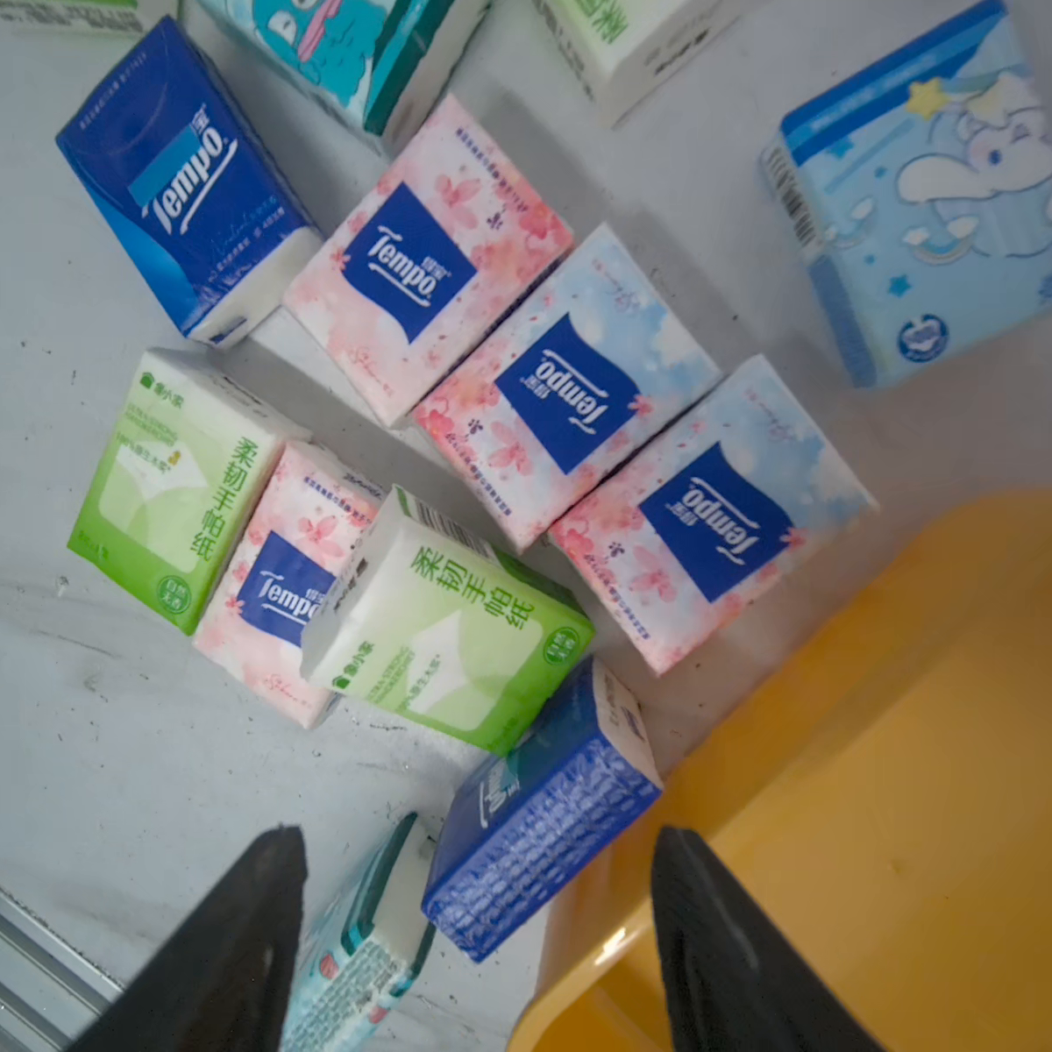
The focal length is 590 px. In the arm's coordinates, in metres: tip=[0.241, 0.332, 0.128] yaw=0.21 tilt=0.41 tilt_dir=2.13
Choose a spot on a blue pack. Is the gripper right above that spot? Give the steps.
Blue pack: at (537, 811)
Where the gripper would land: (525, 684)
Gap right in the picture ≈ 0.006 m
Gap up in the picture ≈ -0.027 m
Picture right, in the arm's axes = (cos(yaw), sin(yaw)) = (cos(0.21), sin(0.21)) = (0.978, 0.208)
Picture up, in the arm's axes = (-sin(yaw), cos(yaw)) = (-0.208, 0.978)
Move = gap right × picture right + gap up × picture up = 0.006 × (0.978, 0.208) + (-0.027) × (-0.208, 0.978) = (0.011, -0.025) m
Goal = tip + move = (0.241, 0.332) + (0.011, -0.025) = (0.252, 0.307) m
Distance to move = √(0.011² + (-0.025)²) = 0.027 m
Lined up (within 0.02 m)? 0.027 ≥ 0.02, so no
